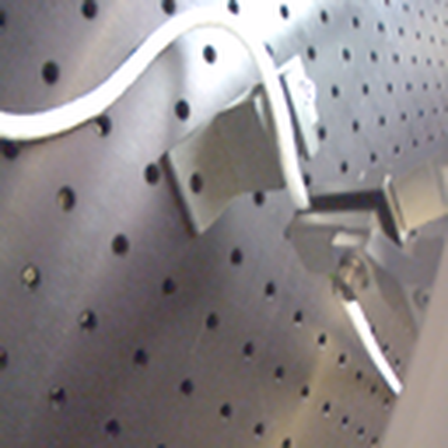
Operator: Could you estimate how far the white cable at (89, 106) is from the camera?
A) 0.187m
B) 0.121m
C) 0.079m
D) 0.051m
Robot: B) 0.121m
